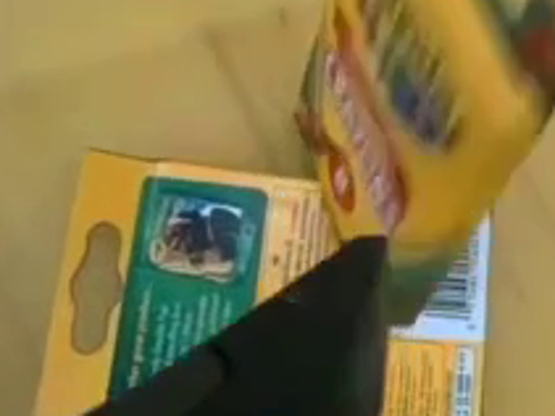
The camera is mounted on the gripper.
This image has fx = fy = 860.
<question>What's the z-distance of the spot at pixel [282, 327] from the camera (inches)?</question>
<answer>Roughly 3.2 in from the viewpoint.</answer>
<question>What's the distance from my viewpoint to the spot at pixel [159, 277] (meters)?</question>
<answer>0.233 m, roughly.</answer>
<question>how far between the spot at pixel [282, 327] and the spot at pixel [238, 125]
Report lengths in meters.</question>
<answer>Estimated: 0.181 m.</answer>
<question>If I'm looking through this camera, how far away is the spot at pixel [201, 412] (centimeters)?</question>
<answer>I'd estimate 6.7 cm.</answer>
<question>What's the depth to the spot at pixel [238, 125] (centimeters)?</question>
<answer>Close to 25.9 cm.</answer>
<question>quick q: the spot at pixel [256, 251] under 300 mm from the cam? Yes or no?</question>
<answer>Yes</answer>
